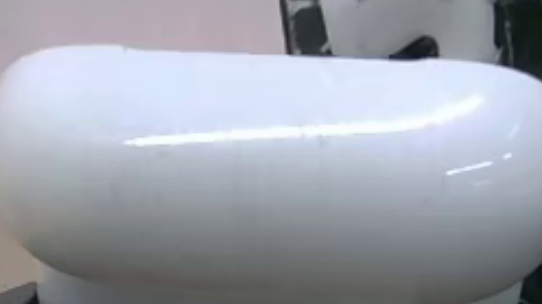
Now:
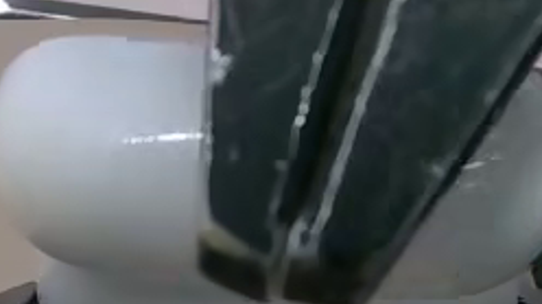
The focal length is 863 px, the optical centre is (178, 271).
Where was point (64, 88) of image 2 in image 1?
on the gripper
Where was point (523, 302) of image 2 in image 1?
on the gripper
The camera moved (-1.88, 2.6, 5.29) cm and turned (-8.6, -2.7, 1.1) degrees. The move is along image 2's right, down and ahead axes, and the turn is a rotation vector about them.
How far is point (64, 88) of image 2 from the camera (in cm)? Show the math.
In image 1: it moves with the camera, so can't triangulate
Estimated depth: about 7.4 cm
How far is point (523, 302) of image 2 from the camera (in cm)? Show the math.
In image 1: it moves with the camera, so can't triangulate
Estimated depth: about 8.7 cm
